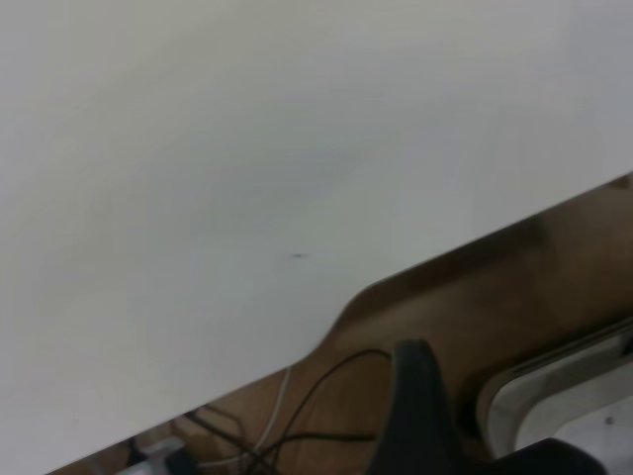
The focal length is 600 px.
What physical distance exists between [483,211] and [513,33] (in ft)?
0.35

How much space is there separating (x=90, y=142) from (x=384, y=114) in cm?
16.9

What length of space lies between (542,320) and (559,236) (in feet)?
0.59

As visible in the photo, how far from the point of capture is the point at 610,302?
125.3 centimetres

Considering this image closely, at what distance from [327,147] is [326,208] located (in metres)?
0.04

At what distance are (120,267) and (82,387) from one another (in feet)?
0.22

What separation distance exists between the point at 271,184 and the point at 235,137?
0.04m

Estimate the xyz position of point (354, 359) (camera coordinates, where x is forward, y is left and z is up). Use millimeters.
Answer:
(1216, -63, -232)

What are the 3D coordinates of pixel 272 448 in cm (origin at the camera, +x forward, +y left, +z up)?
(119.7, 10.0, -40.2)

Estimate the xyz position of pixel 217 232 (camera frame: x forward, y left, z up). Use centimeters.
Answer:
(33.7, 5.9, 0.7)

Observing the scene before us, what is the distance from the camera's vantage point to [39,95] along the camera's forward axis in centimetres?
35.9

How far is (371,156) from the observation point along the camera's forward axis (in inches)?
13.37

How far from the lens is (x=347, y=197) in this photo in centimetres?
33.6

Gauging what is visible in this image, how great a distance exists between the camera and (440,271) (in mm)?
1255

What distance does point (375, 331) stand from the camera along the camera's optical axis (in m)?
1.24

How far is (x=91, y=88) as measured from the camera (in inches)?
14.06

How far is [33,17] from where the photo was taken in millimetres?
369

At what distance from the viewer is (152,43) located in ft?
1.18
